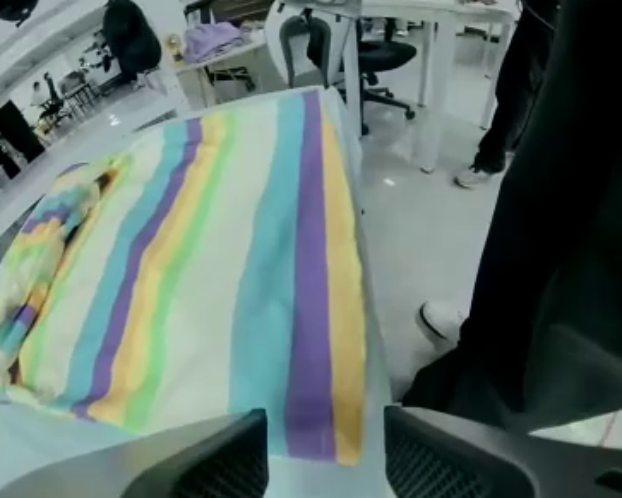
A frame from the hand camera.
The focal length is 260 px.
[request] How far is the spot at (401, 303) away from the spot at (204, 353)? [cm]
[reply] 81.7 cm
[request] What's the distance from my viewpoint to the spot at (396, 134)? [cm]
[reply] 153.0 cm
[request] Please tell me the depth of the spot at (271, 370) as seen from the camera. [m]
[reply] 0.127 m
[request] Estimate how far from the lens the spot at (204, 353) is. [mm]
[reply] 142 mm
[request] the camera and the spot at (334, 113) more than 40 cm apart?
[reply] no
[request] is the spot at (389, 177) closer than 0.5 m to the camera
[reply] no
